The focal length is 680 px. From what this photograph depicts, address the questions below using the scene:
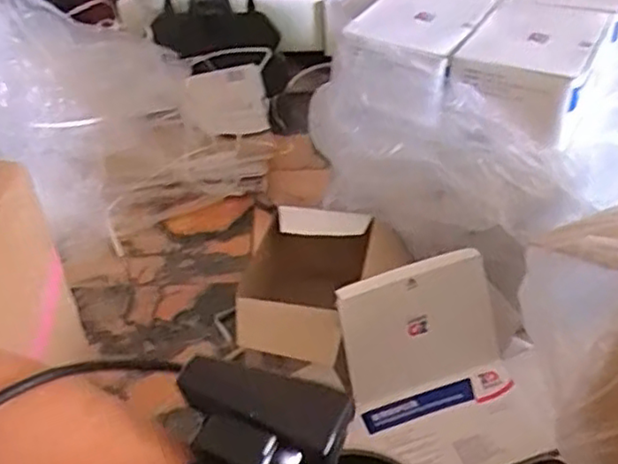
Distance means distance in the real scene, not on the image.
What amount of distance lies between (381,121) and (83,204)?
0.697m

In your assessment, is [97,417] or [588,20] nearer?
[97,417]

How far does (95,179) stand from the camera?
1456 mm

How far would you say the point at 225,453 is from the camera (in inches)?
10.23

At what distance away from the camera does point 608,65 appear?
1.178 m

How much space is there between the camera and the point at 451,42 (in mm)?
1072

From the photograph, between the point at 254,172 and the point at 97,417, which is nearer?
the point at 97,417

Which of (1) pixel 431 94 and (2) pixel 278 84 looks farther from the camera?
(2) pixel 278 84

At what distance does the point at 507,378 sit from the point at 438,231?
0.900 feet

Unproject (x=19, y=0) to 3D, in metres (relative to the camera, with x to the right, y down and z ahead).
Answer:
(-0.672, -0.538, 1.577)

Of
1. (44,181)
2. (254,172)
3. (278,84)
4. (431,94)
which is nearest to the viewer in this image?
(431,94)

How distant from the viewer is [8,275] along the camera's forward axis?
0.731m

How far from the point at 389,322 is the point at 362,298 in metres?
0.064

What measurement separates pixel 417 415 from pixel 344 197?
0.405m

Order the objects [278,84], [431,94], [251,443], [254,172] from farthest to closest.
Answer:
[278,84] > [254,172] > [431,94] > [251,443]

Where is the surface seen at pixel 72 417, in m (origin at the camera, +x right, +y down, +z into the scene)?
(-0.096, 0.075, 0.280)

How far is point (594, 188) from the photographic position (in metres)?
1.071

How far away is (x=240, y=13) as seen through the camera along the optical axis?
177.8cm

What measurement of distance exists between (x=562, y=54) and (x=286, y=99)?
0.960 m

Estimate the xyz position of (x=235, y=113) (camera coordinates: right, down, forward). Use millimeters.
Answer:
(-179, -289, 1653)

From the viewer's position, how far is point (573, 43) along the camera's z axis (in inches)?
40.53

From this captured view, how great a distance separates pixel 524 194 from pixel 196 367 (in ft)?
2.741

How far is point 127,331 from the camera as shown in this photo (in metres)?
1.271
